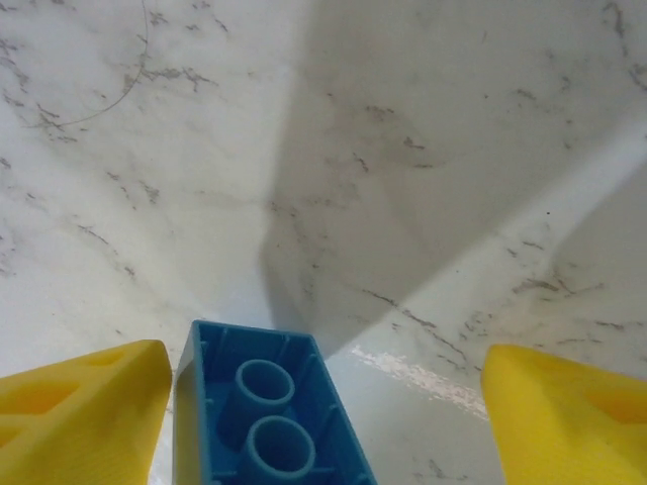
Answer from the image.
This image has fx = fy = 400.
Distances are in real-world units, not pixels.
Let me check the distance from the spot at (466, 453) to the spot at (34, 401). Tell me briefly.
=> Close to 10.5 cm.
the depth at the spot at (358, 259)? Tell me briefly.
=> It's roughly 9.7 cm from the lens.
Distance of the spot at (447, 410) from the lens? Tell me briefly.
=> Roughly 10.7 cm.
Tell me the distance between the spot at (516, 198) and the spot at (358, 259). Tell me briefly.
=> About 3.8 cm apart.
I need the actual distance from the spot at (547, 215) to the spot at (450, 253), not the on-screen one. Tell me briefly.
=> Just about 2.3 cm.
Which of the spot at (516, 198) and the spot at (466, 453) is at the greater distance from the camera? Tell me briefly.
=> The spot at (466, 453), I'd say.
